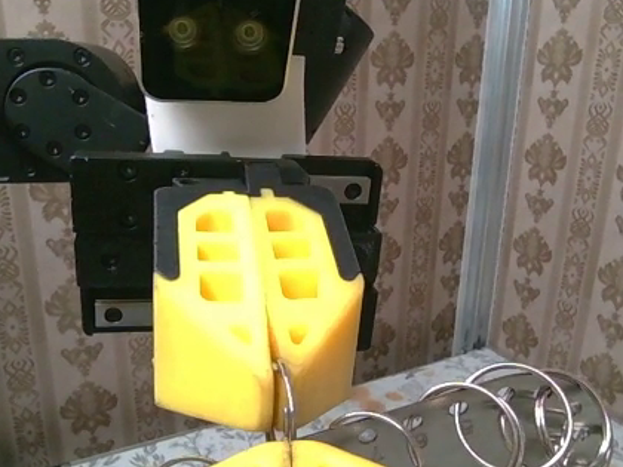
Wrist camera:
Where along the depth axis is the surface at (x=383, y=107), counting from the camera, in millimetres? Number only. 785
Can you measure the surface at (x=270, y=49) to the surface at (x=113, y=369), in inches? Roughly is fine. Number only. 24
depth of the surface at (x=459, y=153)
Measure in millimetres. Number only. 872
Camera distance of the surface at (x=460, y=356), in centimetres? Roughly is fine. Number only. 88
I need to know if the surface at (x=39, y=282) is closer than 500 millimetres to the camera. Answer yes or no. no
